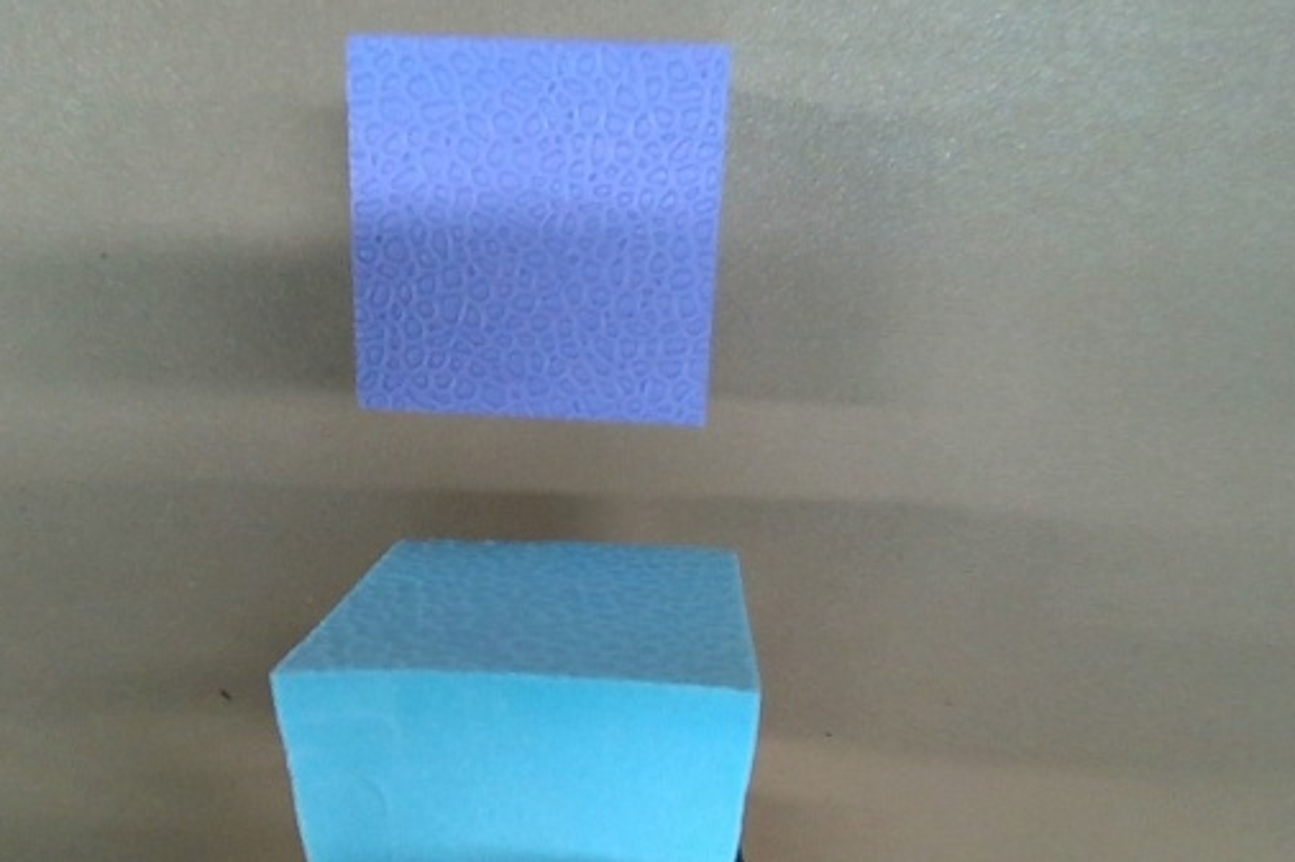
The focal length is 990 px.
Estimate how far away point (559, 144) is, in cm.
15.1
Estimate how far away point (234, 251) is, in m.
0.223
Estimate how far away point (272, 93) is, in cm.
21.1
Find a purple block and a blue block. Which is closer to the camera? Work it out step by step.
Purple block: pixel (536, 177), depth: about 15.3 cm
Blue block: pixel (520, 720), depth: about 11.7 cm
Depths: 11.7 < 15.3
Closer to the camera: blue block
